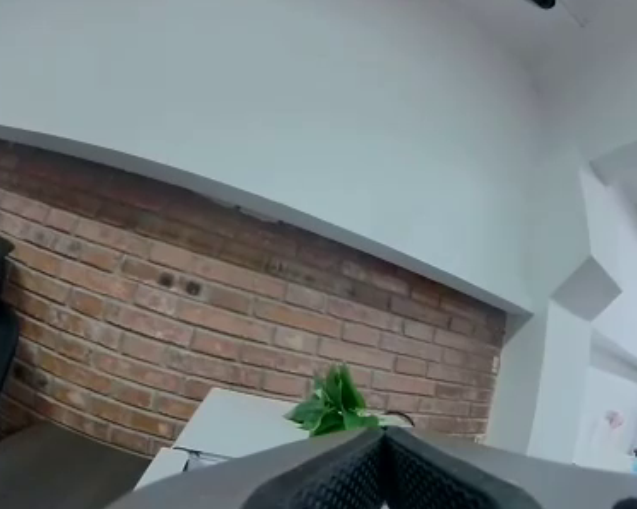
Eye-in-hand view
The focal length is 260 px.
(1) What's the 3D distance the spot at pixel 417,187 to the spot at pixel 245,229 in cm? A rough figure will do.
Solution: 49 cm
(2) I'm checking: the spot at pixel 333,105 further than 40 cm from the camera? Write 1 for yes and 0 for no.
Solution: 1
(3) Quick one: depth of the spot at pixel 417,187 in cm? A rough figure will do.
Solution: 71 cm
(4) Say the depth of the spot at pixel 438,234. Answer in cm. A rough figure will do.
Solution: 68 cm
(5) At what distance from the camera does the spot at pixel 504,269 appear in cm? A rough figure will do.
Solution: 72 cm
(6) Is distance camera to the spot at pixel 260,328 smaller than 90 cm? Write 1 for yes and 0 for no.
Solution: 1
